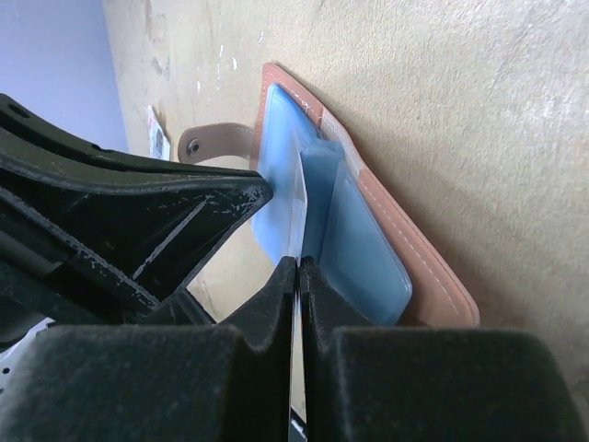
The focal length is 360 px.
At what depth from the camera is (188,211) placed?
0.17 m

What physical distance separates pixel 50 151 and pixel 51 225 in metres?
0.03

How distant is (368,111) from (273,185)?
0.07 metres

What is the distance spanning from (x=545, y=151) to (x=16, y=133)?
0.17 metres

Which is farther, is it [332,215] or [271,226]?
[271,226]

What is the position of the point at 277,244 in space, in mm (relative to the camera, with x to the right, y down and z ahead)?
(-12, 10, 190)

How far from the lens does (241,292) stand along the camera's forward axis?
0.29 metres

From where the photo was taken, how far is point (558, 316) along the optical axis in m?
0.09

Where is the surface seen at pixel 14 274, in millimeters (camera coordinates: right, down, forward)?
(-100, 17, 124)

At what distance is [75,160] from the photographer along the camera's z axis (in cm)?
15.0

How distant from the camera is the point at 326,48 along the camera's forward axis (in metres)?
0.15

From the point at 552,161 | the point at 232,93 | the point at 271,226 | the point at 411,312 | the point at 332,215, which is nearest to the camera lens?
the point at 552,161

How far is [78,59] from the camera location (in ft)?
1.94

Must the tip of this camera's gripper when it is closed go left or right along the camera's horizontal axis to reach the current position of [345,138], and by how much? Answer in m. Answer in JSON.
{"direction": "right", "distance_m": 0.018}

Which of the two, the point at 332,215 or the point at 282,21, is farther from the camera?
the point at 282,21

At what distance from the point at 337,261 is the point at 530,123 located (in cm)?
7.9

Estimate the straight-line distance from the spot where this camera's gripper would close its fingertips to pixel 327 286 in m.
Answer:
0.04

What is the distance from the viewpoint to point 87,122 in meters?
0.62

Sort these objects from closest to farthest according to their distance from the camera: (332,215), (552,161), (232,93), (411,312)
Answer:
(552,161) < (411,312) < (332,215) < (232,93)

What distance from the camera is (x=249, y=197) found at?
179mm

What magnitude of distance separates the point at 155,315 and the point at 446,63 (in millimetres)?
437

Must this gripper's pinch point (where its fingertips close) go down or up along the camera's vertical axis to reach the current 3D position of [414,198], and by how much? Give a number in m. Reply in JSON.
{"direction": "up", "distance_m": 0.025}

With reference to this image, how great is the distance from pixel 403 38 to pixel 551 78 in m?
0.05

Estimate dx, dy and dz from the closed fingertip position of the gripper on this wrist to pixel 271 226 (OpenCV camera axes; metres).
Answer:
(-0.015, -0.016, 0.048)

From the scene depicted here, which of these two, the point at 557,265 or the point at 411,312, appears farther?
the point at 411,312

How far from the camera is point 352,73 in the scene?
13.8 centimetres

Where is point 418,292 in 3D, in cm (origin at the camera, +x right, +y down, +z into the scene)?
(3.5, 2.0, 10.8)
